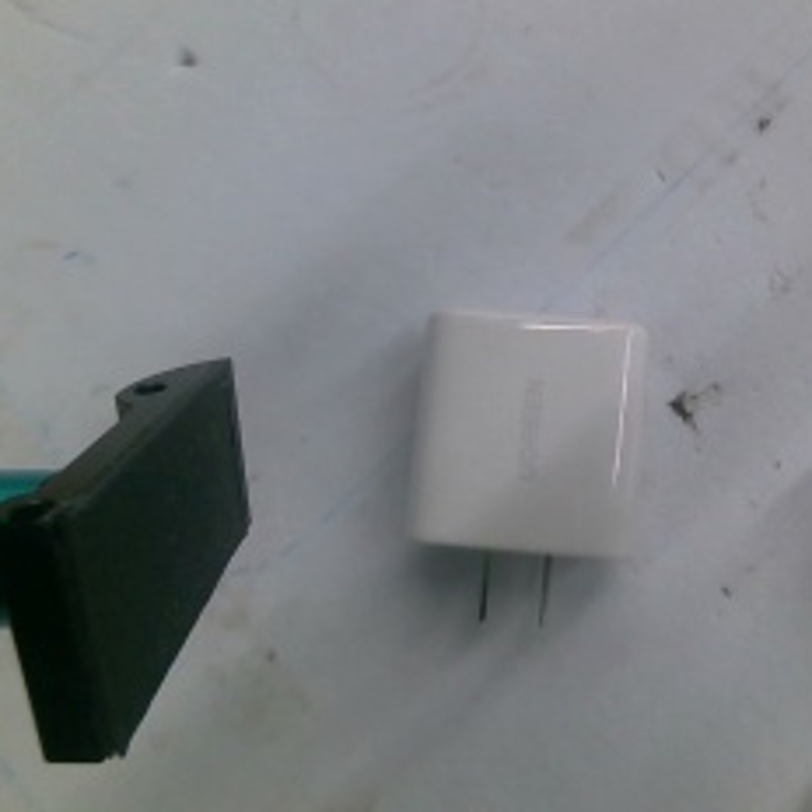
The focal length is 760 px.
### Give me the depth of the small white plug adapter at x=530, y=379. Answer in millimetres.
153

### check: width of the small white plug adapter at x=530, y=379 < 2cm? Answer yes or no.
no

